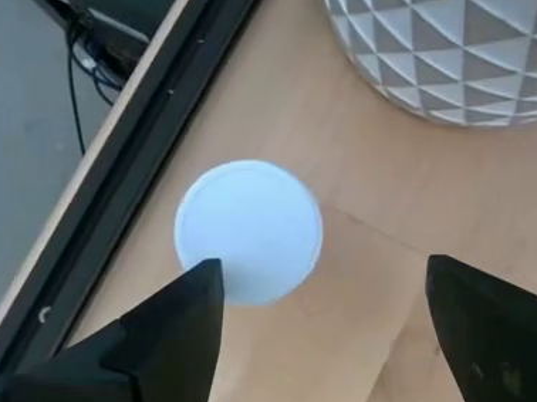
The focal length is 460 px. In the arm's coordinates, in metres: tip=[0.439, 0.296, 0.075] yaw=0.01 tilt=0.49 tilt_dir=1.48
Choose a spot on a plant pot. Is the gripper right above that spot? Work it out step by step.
Plant pot: at (532, 16)
Where the gripper would land: (319, 270)
Error right in the image ≈ 0.045 m
Error up in the image ≈ 0.056 m
Image right, in the arm's axes = (cos(yaw), sin(yaw)) = (cos(0.01), sin(0.01)) = (1.000, 0.010)
Image up, in the arm's axes = (-sin(yaw), cos(yaw)) = (-0.010, 1.000)
Move = error right · image right + error up · image up = 0.045 · (1.000, 0.010) + 0.056 · (-0.010, 1.000) = (0.044, 0.056) m
Goal = tip + move = (0.439, 0.296) + (0.044, 0.056) = (0.483, 0.352) m
Distance to move = √(0.044² + 0.056²) = 0.071 m
Lined up (within 0.02 m)? 0.071 ≥ 0.02, so no
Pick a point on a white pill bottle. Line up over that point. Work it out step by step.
White pill bottle: at (249, 232)
Where the gripper would land: (319, 270)
Error right in the image ≈ -0.018 m
Error up in the image ≈ 0.010 m
Image right, in the arm's axes = (cos(yaw), sin(yaw)) = (cos(0.01), sin(0.01)) = (1.000, 0.010)
Image up, in the arm's axes = (-sin(yaw), cos(yaw)) = (-0.010, 1.000)
Move = error right · image right + error up · image up = -0.018 · (1.000, 0.010) + 0.010 · (-0.010, 1.000) = (-0.018, 0.010) m
Goal = tip + move = (0.439, 0.296) + (-0.018, 0.010) = (0.421, 0.306) m
Distance to move = √((-0.018)² + 0.010²) = 0.021 m
Lined up to begin with (within 0.02 m)? 0.021 ≥ 0.02, so no
